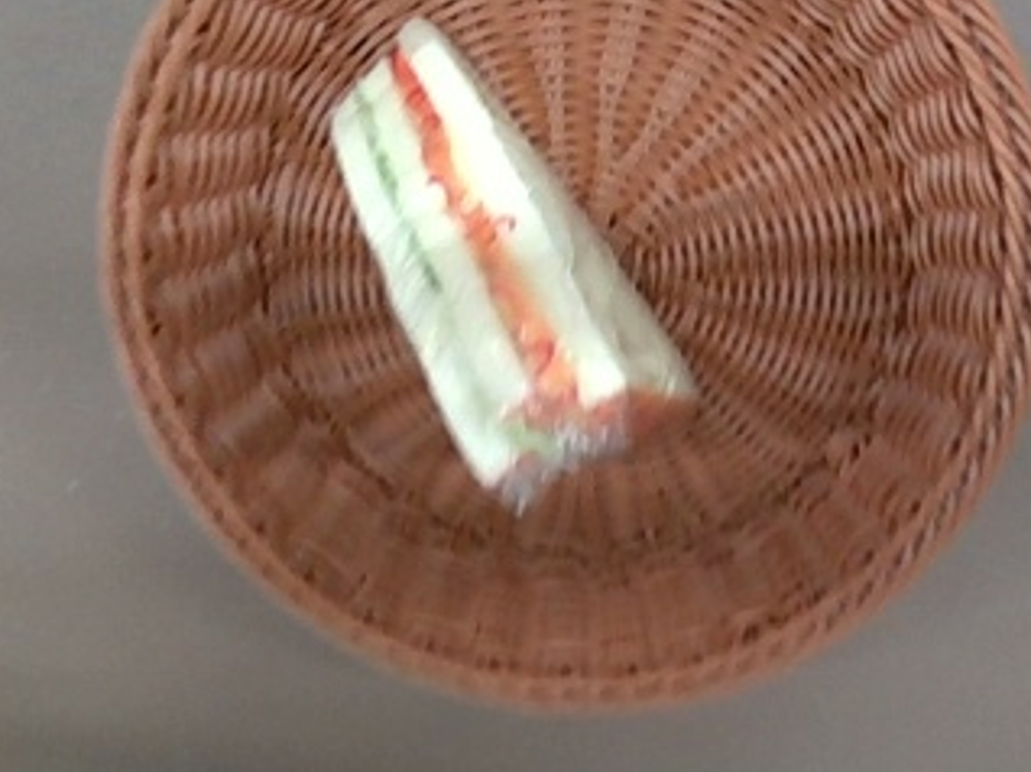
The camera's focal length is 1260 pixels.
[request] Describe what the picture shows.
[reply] A wrapped sandwich with red and green layers of filling lies in a round reddish-brown woven basket on a plain grey surface.
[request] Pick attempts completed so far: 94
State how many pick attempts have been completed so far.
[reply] So far, 94 pick attempts have been completed.
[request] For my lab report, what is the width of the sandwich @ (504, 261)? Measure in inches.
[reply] 2 in.
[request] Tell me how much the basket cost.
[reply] I can't tell the basket's price from the photo.
